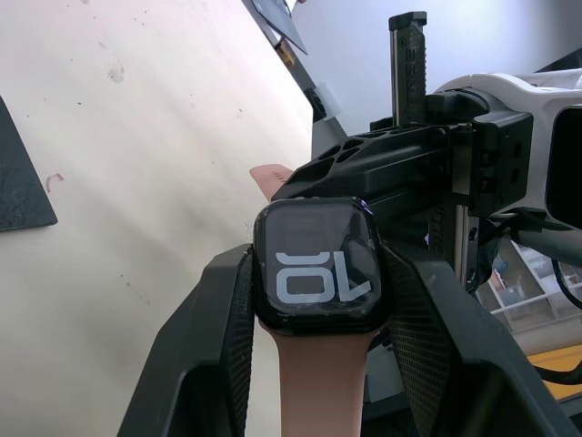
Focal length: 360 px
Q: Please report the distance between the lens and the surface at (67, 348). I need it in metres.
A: Maybe 0.112 metres.
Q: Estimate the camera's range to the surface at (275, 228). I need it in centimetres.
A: Estimated at 9.4 centimetres.
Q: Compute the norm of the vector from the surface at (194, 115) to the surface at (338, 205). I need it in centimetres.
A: Straight line: 16.2 centimetres.
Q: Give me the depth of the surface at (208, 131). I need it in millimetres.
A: I'd say 234 millimetres.
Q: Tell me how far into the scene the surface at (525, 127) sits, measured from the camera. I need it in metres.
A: I'd estimate 0.124 metres.
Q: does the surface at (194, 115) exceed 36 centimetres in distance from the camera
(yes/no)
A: No
